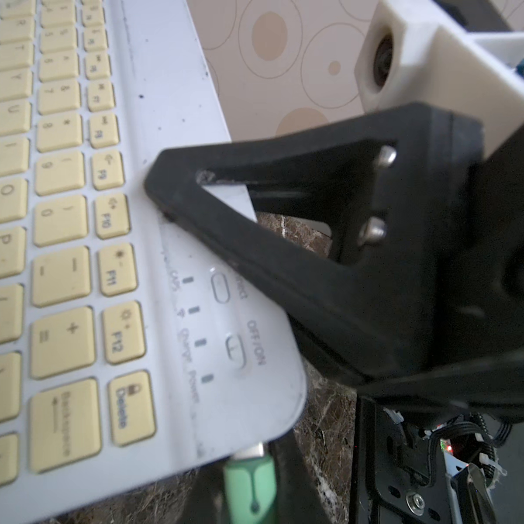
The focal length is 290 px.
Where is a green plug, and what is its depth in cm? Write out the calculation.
Pixel: (249, 483)
Edge pixels: (224, 487), (276, 482)
Size in pixels = sqrt((276 - 224)^2 + (487 - 482)^2) = 52 px
Real size ≈ 1.2 cm
Distance = focal length * real size / size in pixels = 290 * 1.2 / 52 = 6.7 cm
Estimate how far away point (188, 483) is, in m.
0.205
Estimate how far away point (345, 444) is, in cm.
26.5
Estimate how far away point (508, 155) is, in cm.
6.1
